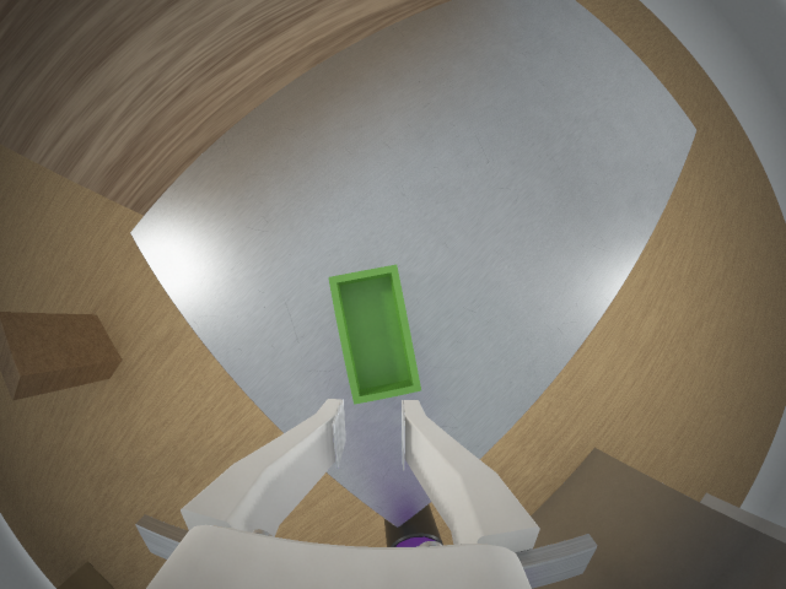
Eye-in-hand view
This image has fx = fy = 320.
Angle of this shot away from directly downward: 6 degrees
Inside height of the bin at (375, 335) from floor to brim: 37 millimeters
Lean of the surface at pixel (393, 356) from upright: 90 degrees
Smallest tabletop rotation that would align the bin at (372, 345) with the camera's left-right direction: 79 degrees
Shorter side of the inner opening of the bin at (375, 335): 66 millimeters
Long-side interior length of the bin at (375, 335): 139 millimeters
